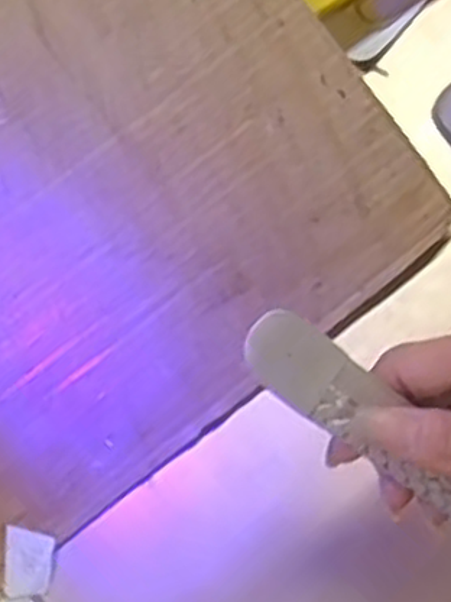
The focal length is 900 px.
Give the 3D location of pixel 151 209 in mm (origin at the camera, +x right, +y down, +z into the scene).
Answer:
(-34, -42, 407)

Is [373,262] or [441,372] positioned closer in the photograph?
[441,372]

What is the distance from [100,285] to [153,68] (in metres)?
0.102

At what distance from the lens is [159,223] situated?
1.338 ft

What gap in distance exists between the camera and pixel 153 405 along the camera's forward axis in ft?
1.335

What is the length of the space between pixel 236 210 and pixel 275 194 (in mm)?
20

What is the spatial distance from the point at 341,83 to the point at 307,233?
7.2 centimetres

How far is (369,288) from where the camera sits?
424 millimetres

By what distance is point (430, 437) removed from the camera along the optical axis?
305mm

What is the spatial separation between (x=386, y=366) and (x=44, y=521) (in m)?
0.176

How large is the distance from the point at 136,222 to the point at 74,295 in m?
0.044

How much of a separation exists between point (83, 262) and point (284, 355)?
134mm

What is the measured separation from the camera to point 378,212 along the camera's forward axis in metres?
0.422

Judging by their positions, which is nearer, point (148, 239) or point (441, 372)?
point (441, 372)

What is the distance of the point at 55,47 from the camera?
15.82 inches

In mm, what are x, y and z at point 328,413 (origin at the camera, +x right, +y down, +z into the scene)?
(35, 38, 313)

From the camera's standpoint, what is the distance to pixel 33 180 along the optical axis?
401mm

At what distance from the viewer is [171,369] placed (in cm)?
40.8

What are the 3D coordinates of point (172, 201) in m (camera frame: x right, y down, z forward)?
(-0.024, -0.045, 0.409)

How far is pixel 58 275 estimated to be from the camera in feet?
1.321
